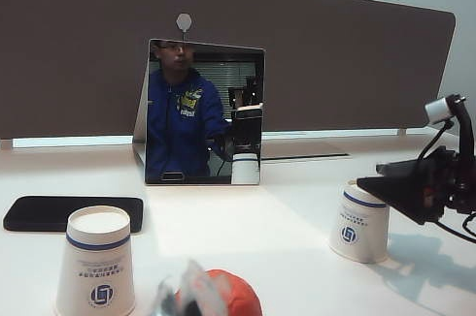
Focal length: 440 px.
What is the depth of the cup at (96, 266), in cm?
37.1
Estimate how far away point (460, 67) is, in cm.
143.4
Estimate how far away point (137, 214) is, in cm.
58.2
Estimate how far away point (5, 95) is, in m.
0.75
